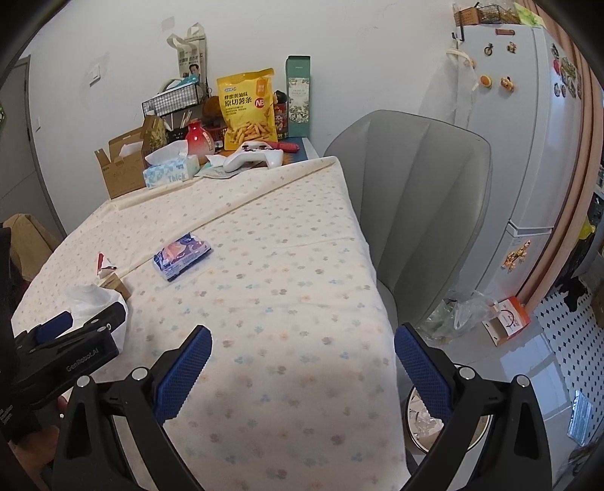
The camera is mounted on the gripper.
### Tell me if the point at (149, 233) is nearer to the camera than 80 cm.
yes

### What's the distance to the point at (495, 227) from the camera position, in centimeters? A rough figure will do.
around 71 cm

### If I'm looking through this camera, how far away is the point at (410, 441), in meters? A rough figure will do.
around 0.35 m

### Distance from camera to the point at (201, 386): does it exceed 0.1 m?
yes

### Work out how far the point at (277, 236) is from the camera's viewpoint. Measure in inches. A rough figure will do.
around 12 in

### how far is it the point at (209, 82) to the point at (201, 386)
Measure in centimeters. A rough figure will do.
around 106 cm

